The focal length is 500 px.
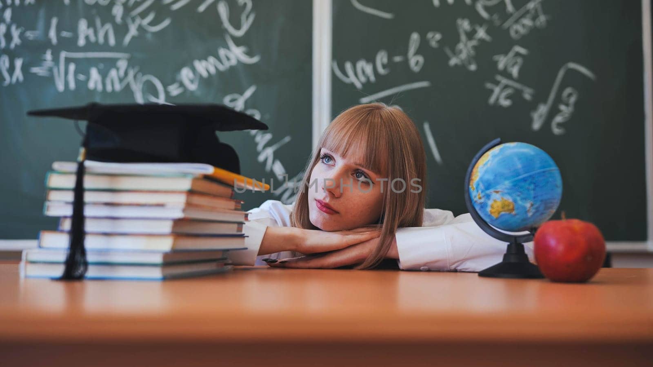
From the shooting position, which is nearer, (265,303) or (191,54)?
(265,303)

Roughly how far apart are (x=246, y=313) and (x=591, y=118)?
2.62 metres

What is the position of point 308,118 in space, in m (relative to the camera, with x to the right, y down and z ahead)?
(-0.09, -0.34, 2.58)

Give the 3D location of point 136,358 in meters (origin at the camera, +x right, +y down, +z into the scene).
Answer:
(-0.15, 0.14, 0.40)

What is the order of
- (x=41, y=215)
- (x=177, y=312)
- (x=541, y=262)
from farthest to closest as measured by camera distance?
(x=41, y=215), (x=541, y=262), (x=177, y=312)

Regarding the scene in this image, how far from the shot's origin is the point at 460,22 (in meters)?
2.60

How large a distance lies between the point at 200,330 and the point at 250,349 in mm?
45

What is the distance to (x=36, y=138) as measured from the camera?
2527mm

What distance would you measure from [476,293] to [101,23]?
2.57 metres

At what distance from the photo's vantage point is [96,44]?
2.56 metres

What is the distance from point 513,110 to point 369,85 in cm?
76

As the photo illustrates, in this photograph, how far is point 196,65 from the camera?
101 inches

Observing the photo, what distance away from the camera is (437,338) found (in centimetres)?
40

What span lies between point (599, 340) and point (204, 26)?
2.53 metres

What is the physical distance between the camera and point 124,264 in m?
0.73

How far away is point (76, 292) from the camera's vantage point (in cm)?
56

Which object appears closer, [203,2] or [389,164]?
[389,164]

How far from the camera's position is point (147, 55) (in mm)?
2562

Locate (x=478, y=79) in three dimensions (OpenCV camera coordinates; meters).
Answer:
(0.79, -0.54, 2.58)

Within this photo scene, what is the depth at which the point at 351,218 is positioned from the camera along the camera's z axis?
150cm

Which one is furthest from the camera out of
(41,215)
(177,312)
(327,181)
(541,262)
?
(41,215)

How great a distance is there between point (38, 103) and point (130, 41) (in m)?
0.57

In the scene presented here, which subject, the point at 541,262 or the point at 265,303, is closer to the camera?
the point at 265,303
